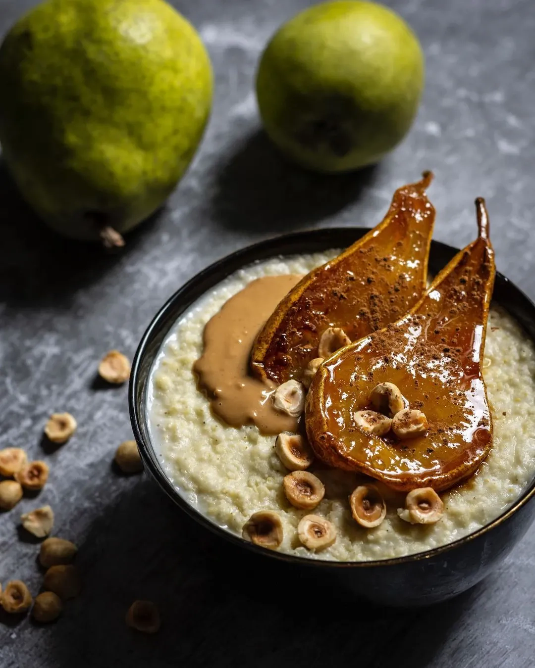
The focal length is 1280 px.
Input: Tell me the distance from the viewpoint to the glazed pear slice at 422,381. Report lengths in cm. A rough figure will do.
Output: 44 cm.
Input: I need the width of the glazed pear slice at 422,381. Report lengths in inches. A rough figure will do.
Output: 2 in.
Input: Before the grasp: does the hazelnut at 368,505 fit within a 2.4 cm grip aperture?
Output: Yes.
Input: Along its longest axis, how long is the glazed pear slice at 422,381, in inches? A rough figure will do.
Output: 4 in.
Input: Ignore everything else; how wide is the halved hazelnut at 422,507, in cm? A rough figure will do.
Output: 1 cm.
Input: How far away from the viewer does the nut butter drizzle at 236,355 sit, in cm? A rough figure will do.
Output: 46 cm.
